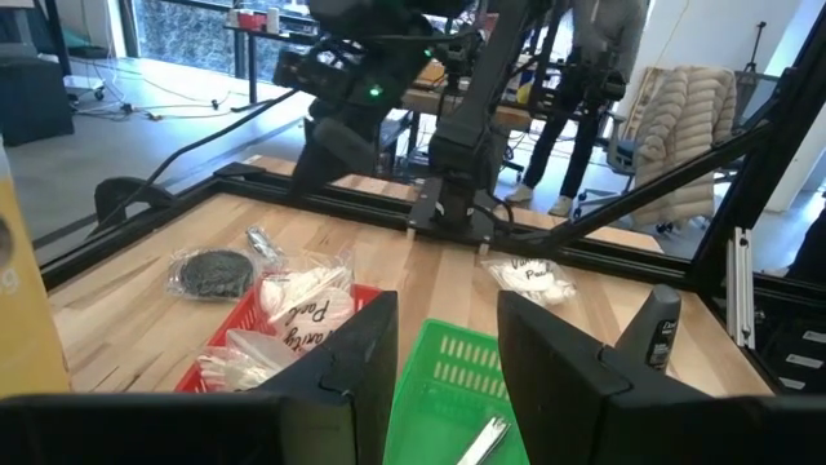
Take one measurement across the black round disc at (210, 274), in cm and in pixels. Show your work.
Physical size: about 7.4 cm
Endpoints: (180, 274), (253, 274)
Size in pixels = 253 - 180 = 73 px
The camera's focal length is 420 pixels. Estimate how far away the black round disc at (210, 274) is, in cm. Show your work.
Distance = focal length * physical size / size in pixels = 420 * 7.4 / 73 = 42.6 cm
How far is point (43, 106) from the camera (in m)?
2.940
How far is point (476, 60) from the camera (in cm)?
54.5
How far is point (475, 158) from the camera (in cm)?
54.7
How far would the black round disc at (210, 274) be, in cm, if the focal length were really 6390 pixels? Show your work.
Distance = focal length * physical size / size in pixels = 6390 * 7.4 / 73 = 647.8 cm
